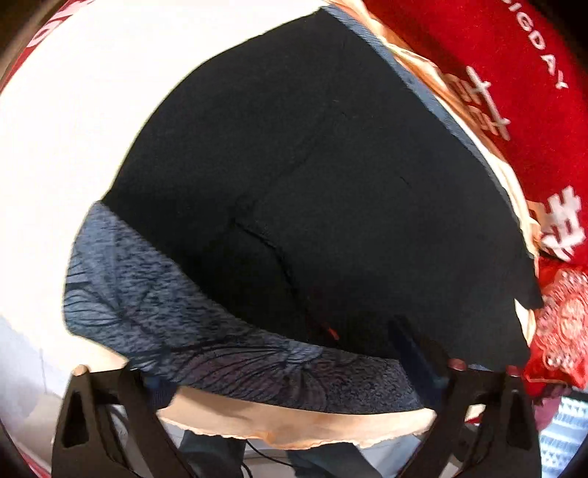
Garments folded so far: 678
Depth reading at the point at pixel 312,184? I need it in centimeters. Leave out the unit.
12.3

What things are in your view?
Dark fabric with a blue-grey border, pale round surface, red cloth with white markings, gripper jaws

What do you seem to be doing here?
Probably folding or handling a dark cloth

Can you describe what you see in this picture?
A dark piece of fabric with a patterned blue-grey border lies on a pale round surface, with red cloth with white markings to the right and black gripper jaws along the bottom edge.

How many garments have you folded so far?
678 garments

